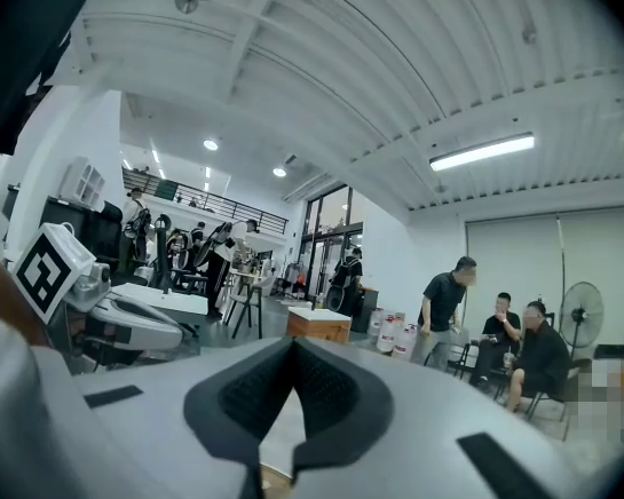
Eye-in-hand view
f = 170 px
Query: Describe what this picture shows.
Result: A wide-angle view past a dark gripper shows a bright, high-ceilinged workspace with people standing among equipment on the left and a small group near a fan on the right.
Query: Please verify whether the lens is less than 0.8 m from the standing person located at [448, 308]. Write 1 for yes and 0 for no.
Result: 0
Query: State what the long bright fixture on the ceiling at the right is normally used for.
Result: Lighting the room.
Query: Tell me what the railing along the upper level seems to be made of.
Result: The railing seems to be made of dark metal.
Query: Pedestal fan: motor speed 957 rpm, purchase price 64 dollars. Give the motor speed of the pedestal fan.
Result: 957 rpm
